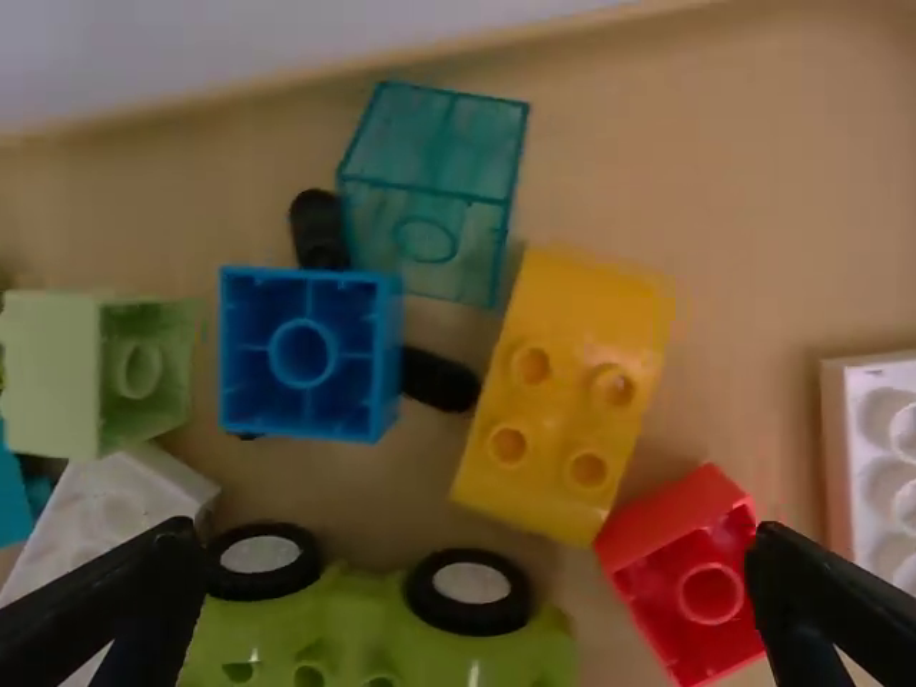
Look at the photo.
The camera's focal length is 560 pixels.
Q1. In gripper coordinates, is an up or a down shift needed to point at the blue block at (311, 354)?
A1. up

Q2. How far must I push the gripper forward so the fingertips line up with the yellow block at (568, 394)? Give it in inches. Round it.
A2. 1 inch

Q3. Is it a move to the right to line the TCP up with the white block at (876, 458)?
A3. yes

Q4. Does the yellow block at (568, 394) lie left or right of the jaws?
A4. right

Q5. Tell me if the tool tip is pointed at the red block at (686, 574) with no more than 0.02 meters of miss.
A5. no

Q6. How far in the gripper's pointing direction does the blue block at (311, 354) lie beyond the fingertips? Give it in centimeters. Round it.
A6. 3 centimeters

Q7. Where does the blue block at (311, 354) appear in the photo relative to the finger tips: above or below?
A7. above

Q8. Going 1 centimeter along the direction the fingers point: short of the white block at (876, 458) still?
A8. yes

